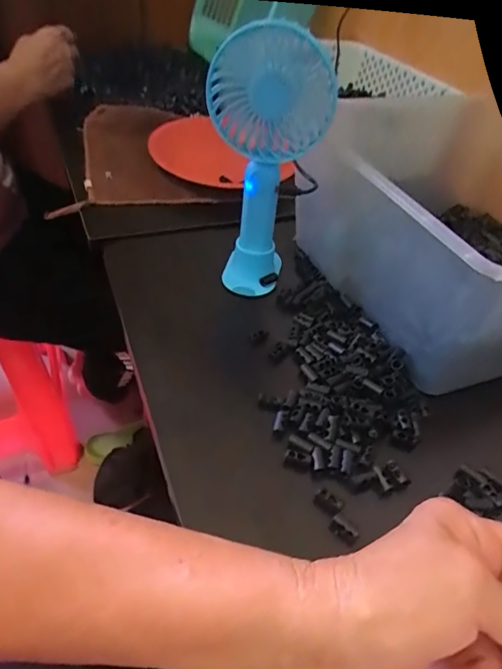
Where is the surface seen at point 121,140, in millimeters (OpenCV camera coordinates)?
(-151, -226, 570)

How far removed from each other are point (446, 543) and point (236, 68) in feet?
1.212

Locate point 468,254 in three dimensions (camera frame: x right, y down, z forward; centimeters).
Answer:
(13.3, -4.9, 29.8)

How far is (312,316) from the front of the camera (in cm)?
44.9

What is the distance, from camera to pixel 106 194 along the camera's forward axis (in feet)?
2.134

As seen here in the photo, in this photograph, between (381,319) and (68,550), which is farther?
(381,319)

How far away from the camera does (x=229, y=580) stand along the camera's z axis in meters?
0.225

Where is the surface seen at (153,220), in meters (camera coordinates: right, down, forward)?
(-0.120, -0.140, 0.600)

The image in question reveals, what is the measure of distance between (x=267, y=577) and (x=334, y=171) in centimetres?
38.0

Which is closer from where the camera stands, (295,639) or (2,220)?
(295,639)

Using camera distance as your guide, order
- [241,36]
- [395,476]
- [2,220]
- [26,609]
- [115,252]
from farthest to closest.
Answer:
[2,220]
[115,252]
[241,36]
[395,476]
[26,609]

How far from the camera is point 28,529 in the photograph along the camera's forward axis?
25.3cm

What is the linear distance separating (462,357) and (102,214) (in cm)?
43.6

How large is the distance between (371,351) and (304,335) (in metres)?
0.059

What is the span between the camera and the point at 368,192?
440 mm

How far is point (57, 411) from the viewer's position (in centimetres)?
115.8

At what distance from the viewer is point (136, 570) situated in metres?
0.232

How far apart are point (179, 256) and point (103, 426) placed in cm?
79.8

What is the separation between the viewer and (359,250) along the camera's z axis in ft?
1.512

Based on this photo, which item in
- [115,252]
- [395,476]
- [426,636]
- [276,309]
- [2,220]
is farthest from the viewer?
[2,220]

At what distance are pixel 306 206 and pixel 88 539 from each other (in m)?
0.398

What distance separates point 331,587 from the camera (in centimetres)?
21.6
